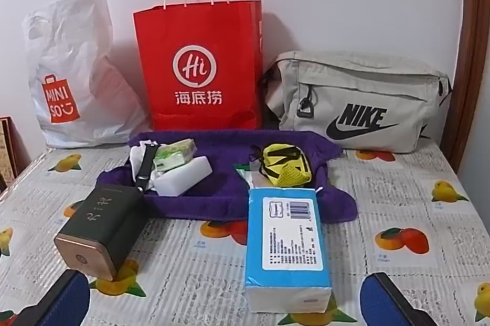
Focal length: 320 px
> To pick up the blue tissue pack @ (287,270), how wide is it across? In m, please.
0.085m.
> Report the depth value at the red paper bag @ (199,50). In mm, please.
563mm.
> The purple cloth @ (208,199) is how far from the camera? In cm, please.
44.8cm.
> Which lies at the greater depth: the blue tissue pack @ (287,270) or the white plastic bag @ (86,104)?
The white plastic bag.
